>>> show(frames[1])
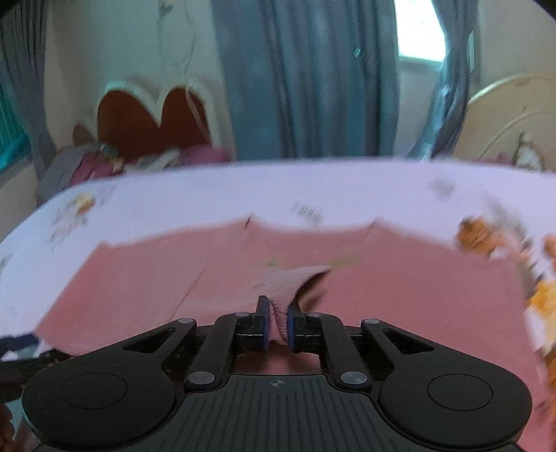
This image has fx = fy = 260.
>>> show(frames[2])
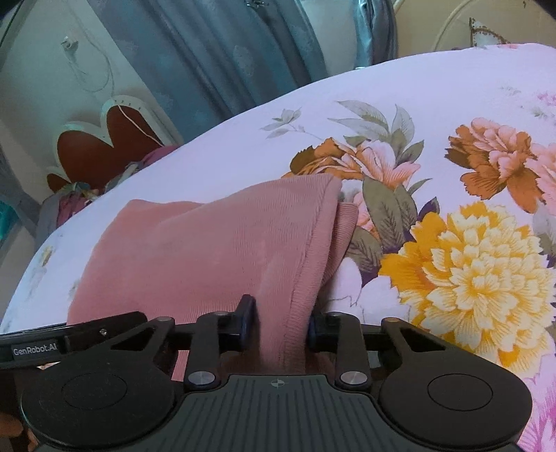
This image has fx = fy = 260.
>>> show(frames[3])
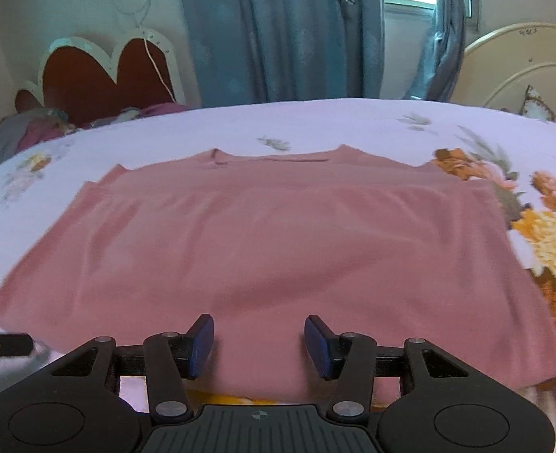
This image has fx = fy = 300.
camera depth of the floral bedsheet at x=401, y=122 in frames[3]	16.3 inches
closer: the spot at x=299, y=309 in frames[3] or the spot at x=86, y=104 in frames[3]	the spot at x=299, y=309 in frames[3]
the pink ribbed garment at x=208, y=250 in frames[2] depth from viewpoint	6.3 inches
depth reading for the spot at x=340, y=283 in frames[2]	5.9 inches
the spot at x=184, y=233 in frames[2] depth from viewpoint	7.0 inches
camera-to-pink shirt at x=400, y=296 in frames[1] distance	8.6 inches
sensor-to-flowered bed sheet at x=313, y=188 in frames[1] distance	15.7 inches
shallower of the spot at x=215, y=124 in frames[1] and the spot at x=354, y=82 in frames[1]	the spot at x=354, y=82 in frames[1]
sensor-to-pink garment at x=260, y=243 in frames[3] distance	9.7 inches
